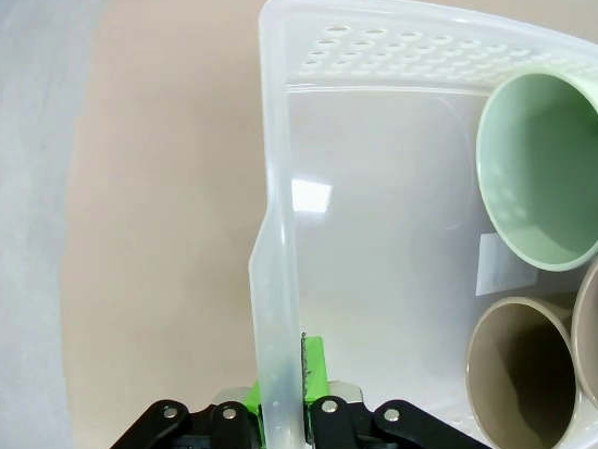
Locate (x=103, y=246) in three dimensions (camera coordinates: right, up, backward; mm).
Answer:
(-148, -15, -275)

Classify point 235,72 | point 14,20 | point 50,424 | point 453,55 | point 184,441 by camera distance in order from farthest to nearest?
point 50,424 > point 14,20 > point 235,72 > point 453,55 > point 184,441

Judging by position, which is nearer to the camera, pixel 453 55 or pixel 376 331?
pixel 453 55

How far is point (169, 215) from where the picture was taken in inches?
10.49

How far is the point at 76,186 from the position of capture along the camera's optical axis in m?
0.271

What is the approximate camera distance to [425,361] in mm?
233

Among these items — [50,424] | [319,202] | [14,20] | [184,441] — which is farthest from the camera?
[50,424]

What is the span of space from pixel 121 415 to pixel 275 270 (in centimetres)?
27.9

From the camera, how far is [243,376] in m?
0.276

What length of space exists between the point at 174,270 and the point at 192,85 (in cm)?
13.1

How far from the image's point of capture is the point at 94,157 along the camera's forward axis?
10.50 inches

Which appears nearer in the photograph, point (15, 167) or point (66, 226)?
point (66, 226)

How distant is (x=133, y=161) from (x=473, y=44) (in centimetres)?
22.9

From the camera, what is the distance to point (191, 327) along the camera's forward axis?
0.904 ft

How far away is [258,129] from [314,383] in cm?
17.6

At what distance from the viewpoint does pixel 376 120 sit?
209mm

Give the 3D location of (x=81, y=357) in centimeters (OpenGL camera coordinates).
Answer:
(-18.8, -11.4, -29.2)

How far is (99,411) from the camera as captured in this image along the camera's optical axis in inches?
11.72

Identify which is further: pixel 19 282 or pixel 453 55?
pixel 19 282

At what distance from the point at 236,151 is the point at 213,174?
0.022 m

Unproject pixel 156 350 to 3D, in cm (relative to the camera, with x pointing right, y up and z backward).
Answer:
(-11.1, -9.8, -28.1)

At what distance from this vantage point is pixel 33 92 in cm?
115.3
